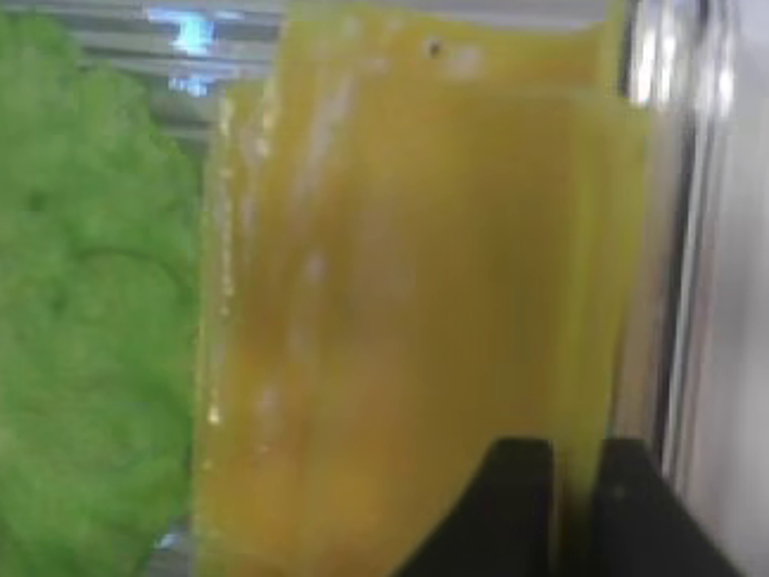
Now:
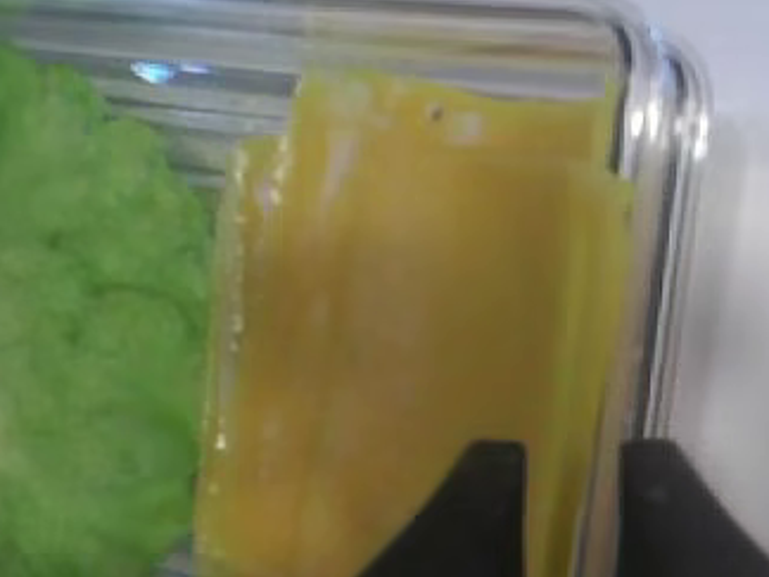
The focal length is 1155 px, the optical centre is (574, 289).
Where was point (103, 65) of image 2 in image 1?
[83, 10]
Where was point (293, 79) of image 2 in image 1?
[281, 18]
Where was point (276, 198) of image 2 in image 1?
[263, 149]
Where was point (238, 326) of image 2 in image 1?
[229, 289]
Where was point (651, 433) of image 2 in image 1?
[676, 404]
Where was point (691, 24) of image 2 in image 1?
out of view
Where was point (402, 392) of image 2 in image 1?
[403, 357]
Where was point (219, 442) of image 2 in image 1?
[212, 415]
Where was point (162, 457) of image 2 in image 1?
[156, 432]
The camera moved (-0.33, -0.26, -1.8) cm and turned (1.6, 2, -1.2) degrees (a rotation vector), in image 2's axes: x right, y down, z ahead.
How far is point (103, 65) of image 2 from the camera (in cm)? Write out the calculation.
In image 1: (83, 10)
Lens distortion: small
With the camera's turn undone = (83, 10) rotated by (-1.6, -2, 1.2) degrees = (44, 29)
Shift in x = 44 - 103 = -59 px
Pixels from centre = 44 - 574 = -530 px
Depth = (focal length · move right - pixels from centre · move ahead) / shift = (1155 · (-0.33) - (-530) · (-1.8)) / (-59) = (-381.15 - 954) / (-59) = -1335.15 / (-59) = 22.6 cm
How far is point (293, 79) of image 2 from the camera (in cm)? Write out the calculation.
In image 1: (281, 18)
Lens distortion: small
With the camera's turn undone = (281, 18) rotated by (-1.6, -2, 1.2) degrees = (245, 43)
Shift in x = 245 - 293 = -48 px
Pixels from centre = 245 - 574 = -329 px
Depth = (focal length · move right - pixels from centre · move ahead) / shift = (1155 · (-0.33) - (-329) · (-1.8)) / (-48) = (-381.15 - 592.2) / (-48) = -973.35 / (-48) = 20.3 cm
